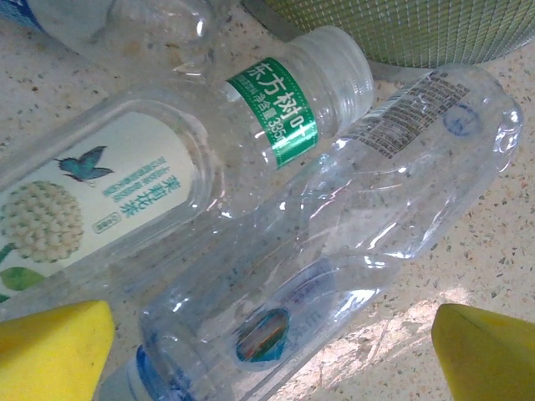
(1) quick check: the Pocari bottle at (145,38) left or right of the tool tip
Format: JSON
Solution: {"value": "left"}
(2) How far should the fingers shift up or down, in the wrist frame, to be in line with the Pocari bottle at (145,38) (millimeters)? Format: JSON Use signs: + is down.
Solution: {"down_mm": -72}
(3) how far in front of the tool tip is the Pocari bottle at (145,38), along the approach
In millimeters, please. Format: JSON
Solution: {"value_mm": 106}
